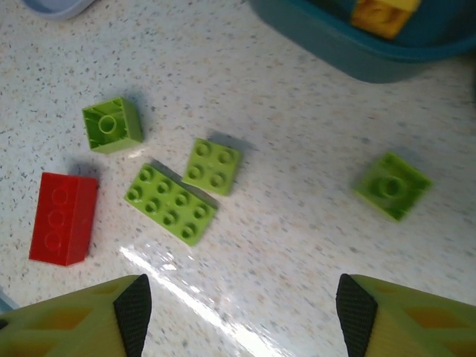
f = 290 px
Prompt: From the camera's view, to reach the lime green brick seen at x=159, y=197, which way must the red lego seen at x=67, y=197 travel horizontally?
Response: right

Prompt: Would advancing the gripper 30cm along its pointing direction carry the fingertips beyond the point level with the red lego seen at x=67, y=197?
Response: yes

